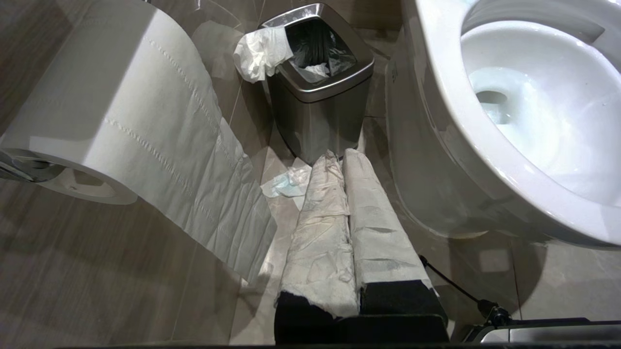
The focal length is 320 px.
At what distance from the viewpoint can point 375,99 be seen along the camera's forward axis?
0.954m

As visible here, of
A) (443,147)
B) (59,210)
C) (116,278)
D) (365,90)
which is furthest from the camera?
(365,90)

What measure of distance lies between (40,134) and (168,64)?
0.238ft

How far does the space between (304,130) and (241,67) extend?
0.191 m

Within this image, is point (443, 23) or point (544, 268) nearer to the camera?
point (443, 23)

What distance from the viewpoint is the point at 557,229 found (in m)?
0.341

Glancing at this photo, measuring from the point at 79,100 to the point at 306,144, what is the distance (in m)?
0.600

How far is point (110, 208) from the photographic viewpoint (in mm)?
281

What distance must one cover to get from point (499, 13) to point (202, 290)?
2.227ft

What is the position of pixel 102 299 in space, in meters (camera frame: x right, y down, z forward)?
(-0.191, 0.108, 0.286)

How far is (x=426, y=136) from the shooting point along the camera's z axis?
0.578 m

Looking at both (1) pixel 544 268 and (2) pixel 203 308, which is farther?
(1) pixel 544 268

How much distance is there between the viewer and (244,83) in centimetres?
62.9

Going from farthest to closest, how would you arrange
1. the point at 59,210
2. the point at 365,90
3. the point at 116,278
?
the point at 365,90, the point at 116,278, the point at 59,210

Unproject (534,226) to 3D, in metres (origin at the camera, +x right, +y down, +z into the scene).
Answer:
(0.270, 0.053, 0.370)

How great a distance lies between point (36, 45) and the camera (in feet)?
0.665

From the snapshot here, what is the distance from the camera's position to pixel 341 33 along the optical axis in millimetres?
636

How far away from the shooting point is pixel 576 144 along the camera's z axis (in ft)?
1.661

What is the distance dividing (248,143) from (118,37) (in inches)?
20.81

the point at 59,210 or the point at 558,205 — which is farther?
the point at 558,205

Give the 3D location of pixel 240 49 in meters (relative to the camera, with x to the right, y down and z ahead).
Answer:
(-0.122, -0.234, 0.551)

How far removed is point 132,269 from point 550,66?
2.397 ft

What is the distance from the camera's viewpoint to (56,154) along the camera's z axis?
0.432 feet
